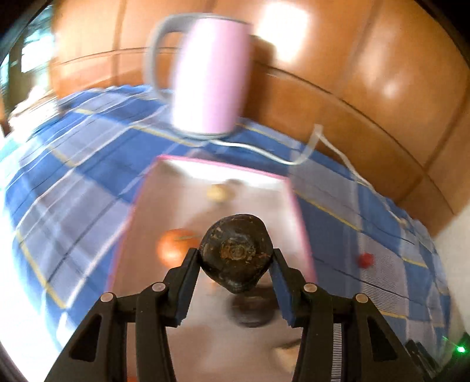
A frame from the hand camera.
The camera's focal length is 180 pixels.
Looking at the picture, what's the actual width of the dark fruit at column 235, row 249?
=> About 4.3 centimetres.
Of the dark fruit at column 235, row 249 and the pink electric kettle, which one is farther from the camera?
=> The pink electric kettle.
What's the spatial distance between the pink electric kettle at column 209, row 75 and the dark fruit at column 235, row 249?
=> About 27.2 centimetres.
